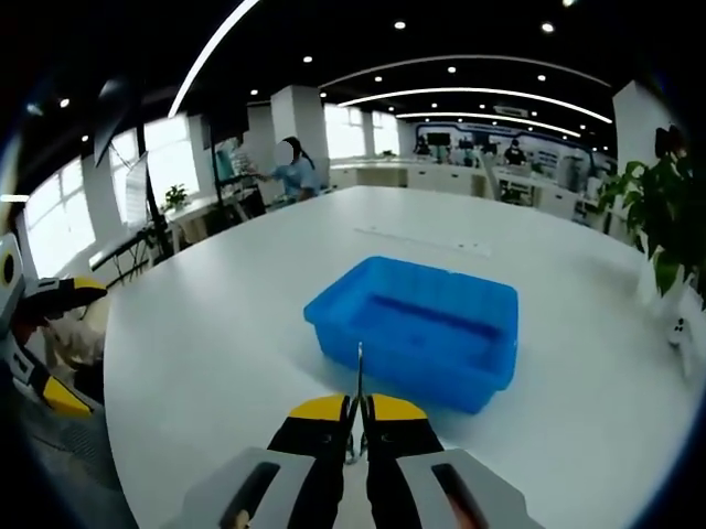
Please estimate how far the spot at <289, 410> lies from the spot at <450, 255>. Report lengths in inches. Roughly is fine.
13 in
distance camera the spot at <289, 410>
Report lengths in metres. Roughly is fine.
0.16 m
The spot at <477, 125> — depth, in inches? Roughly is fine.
155 in
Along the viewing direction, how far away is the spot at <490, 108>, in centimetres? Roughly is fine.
351 cm
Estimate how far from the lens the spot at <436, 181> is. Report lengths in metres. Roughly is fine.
2.33 m
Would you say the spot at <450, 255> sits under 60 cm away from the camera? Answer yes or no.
yes
